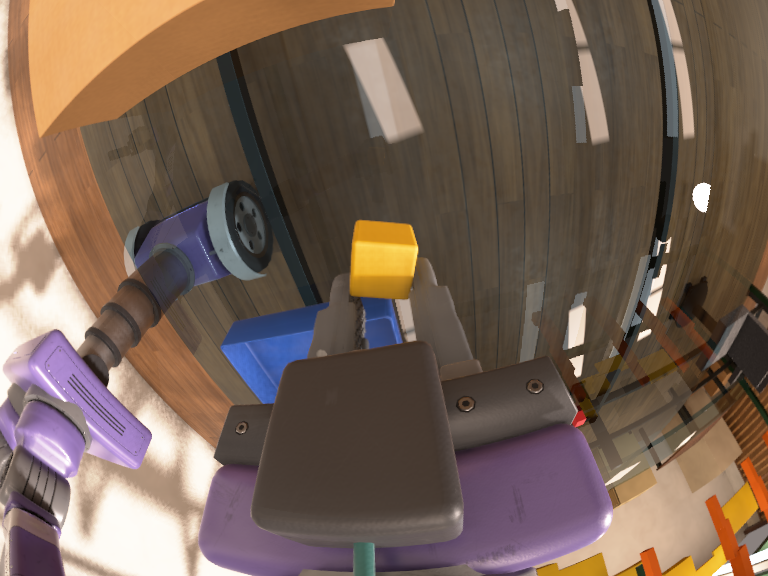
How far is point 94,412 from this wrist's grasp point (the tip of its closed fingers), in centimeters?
56.2

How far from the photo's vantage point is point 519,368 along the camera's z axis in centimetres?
6.8

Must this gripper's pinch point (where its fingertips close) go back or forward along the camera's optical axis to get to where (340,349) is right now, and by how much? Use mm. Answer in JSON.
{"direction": "back", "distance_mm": 53}

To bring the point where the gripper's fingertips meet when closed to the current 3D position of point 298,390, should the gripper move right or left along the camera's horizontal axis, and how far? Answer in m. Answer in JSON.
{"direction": "left", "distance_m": 0.017}

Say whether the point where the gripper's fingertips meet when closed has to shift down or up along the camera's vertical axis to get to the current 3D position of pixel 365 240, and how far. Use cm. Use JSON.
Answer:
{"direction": "up", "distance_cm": 2.0}

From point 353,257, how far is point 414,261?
0.085 ft

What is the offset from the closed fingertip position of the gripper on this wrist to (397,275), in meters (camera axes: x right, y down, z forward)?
(0.005, -0.005, -0.030)

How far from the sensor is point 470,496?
0.147 ft

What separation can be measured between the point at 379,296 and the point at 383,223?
0.04 metres

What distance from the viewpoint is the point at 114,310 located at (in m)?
0.51

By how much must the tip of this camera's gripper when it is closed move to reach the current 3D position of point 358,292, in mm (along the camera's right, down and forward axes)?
(-12, 2, -26)

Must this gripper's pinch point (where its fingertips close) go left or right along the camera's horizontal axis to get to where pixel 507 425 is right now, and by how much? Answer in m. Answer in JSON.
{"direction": "right", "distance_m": 0.026}

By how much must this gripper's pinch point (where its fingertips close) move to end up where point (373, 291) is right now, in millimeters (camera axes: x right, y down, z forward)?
(-6, 2, -26)

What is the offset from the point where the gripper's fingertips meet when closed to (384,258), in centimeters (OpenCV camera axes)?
(-0.1, -1.2, -3.5)

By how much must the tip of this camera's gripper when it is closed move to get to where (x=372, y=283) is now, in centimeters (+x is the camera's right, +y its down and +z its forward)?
(-0.6, -0.2, -2.8)

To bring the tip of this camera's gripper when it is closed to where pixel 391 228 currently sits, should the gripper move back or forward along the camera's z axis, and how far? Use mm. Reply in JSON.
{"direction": "back", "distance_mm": 23}

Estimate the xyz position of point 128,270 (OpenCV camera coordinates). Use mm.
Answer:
(-957, -66, 808)

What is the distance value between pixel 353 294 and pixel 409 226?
1.68 inches

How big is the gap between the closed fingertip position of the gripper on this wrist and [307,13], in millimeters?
258

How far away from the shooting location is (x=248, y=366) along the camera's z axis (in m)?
0.41
